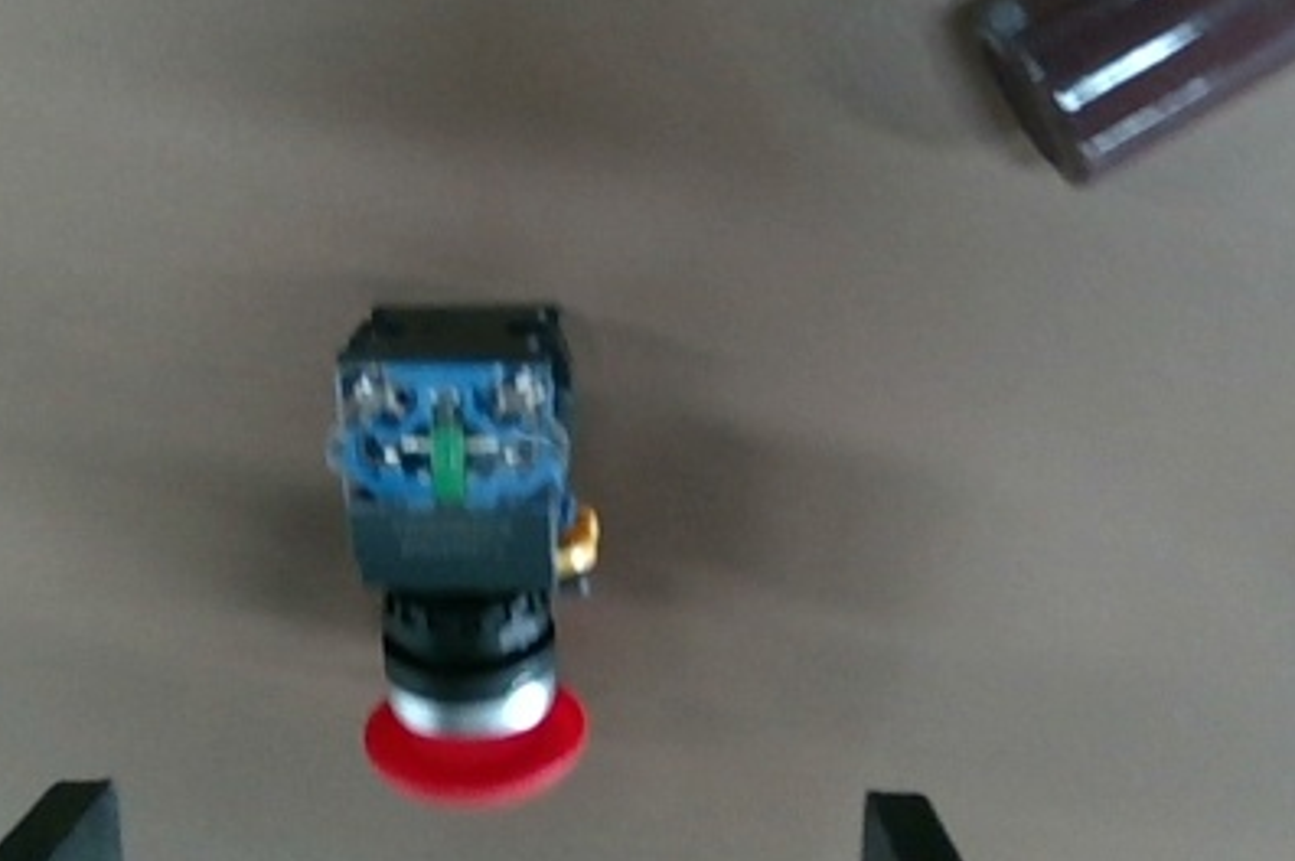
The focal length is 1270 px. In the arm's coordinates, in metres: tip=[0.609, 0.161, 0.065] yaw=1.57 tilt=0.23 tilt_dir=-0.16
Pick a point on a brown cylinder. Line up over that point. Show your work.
Brown cylinder: at (1140, 27)
Spot straight below the gripper: (526, 635)
Offset right in the picture: about 0.085 m
Offset up in the picture: about 0.095 m
Picture right, in the arm's axes = (cos(yaw), sin(yaw)) = (cos(1.57), sin(1.57)) = (0.001, 1.000)
Picture up, in the arm's axes = (-sin(yaw), cos(yaw)) = (-1.000, 0.001)
Move = offset right * picture right + offset up * picture up = 0.085 * (0.001, 1.000) + 0.095 * (-1.000, 0.001) = (-0.095, 0.085) m
New position = tip + move = (0.609, 0.161) + (-0.095, 0.085) = (0.514, 0.246) m
Distance to move = sqrt((-0.095)^2 + 0.085^2) = 0.127 m
Lined up already (within 0.02 m)? 0.127 >= 0.02, so no
